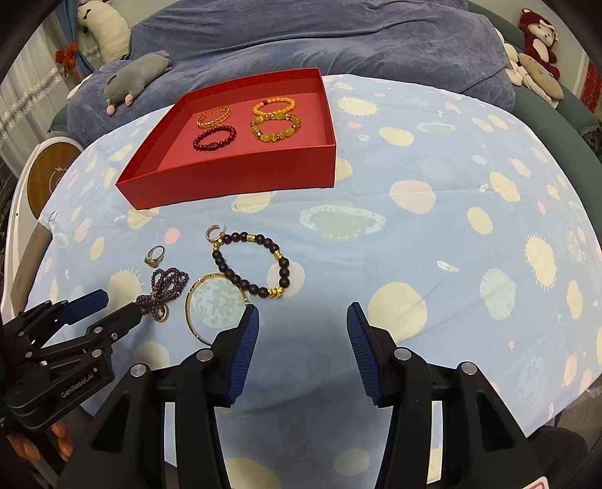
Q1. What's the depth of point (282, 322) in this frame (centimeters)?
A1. 16.1

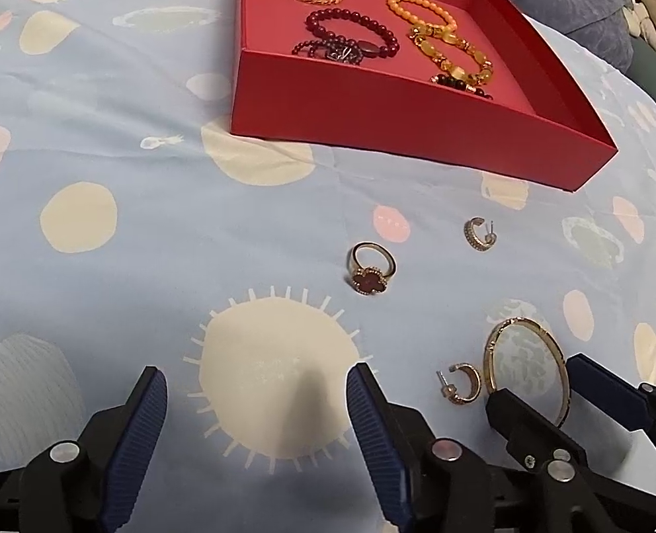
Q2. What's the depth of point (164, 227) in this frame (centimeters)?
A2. 15.3

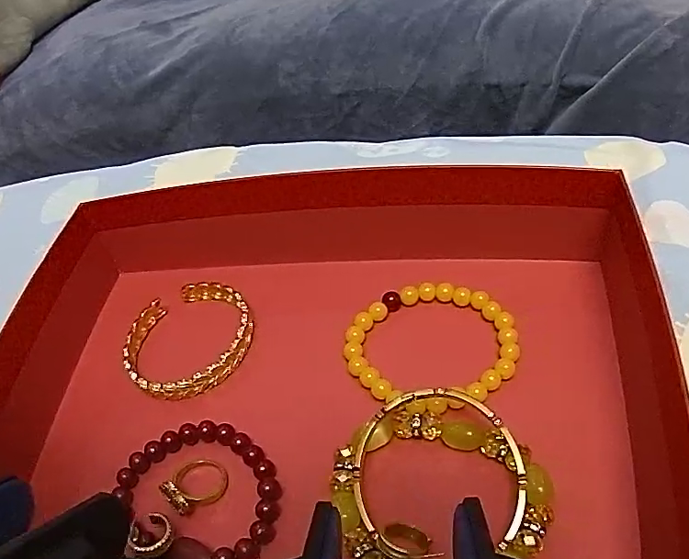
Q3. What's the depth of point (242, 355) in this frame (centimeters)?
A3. 22.7

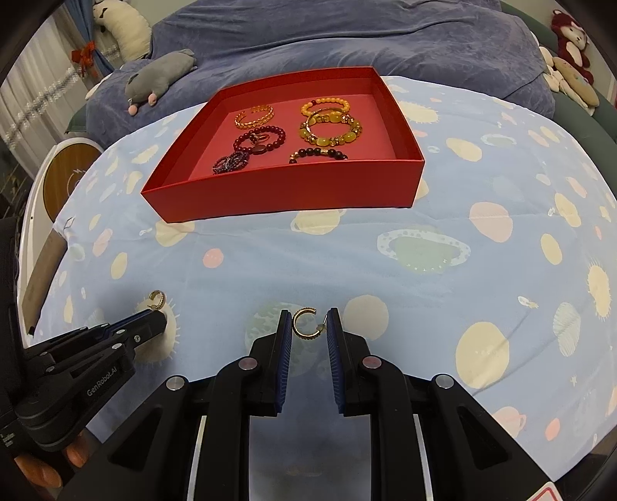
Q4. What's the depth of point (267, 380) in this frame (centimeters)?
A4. 7.1

